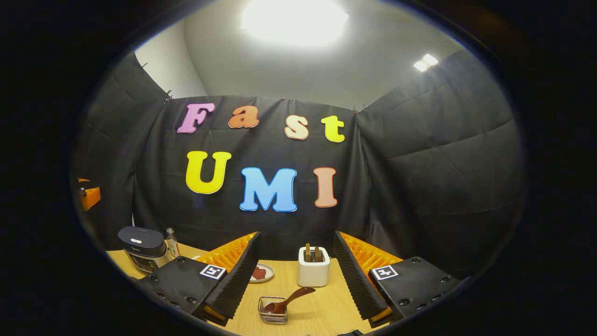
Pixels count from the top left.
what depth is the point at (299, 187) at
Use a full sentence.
From the lens, the point at (299, 187) is about 99.1 centimetres away.
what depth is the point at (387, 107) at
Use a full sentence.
From the lens, the point at (387, 107) is about 103.9 centimetres away.
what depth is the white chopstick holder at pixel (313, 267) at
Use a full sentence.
From the lens, the white chopstick holder at pixel (313, 267) is about 44.3 centimetres away.
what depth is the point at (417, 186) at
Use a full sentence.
From the lens, the point at (417, 186) is about 67.6 centimetres away.
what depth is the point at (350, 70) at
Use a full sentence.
From the lens, the point at (350, 70) is about 176.4 centimetres away.
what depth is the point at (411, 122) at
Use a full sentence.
From the lens, the point at (411, 122) is about 77.2 centimetres away.
